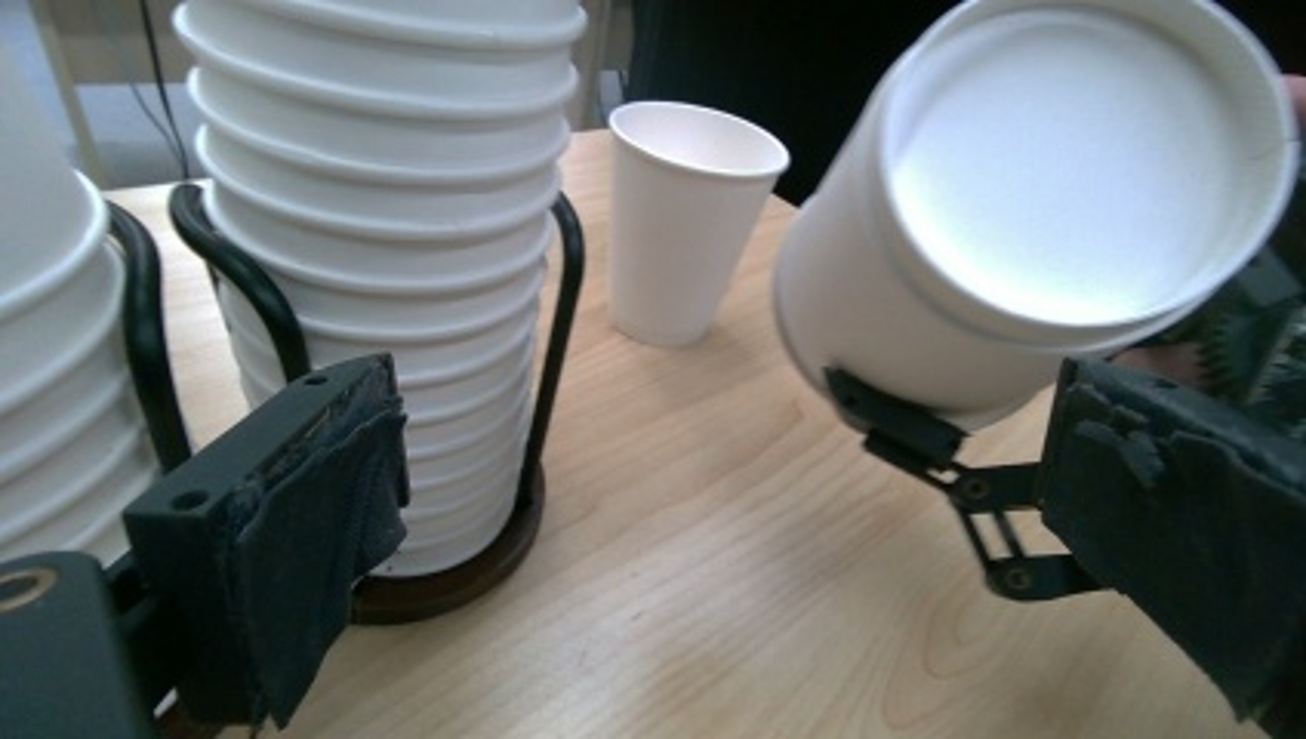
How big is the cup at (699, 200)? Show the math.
Physical size: about 12.4 cm
Edge pixels: (699, 109), (699, 340)
Apparent size = 340 - 109 = 231 px
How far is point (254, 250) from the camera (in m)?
0.148
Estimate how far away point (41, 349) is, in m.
0.118
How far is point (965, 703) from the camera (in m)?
0.237
